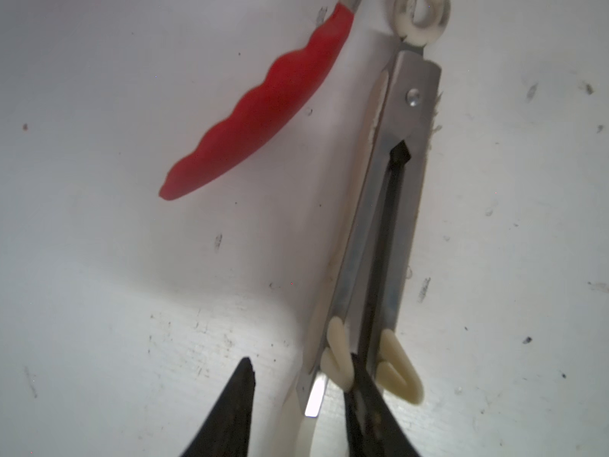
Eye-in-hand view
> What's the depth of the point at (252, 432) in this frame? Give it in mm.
I'd estimate 129 mm.
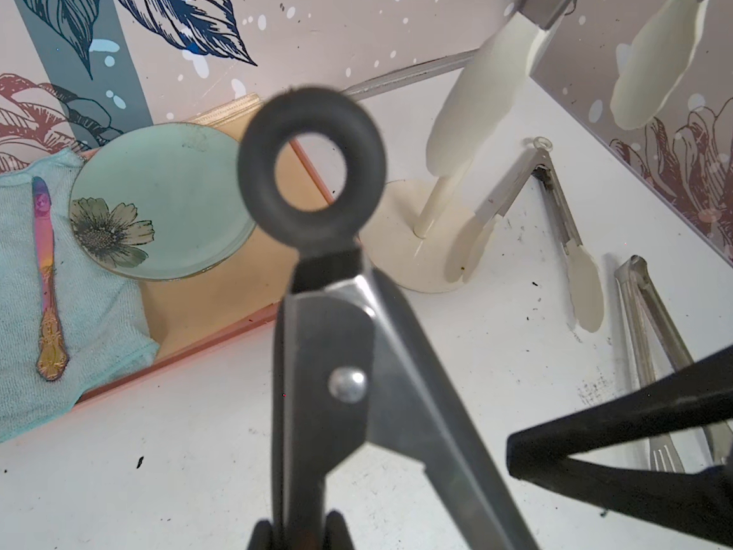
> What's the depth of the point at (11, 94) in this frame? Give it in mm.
I'd estimate 378 mm.
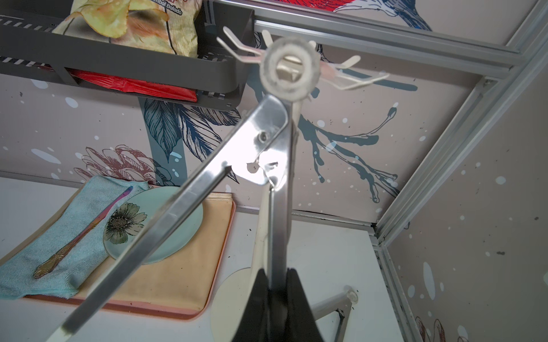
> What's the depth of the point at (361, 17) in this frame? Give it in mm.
I'd estimate 276 mm.
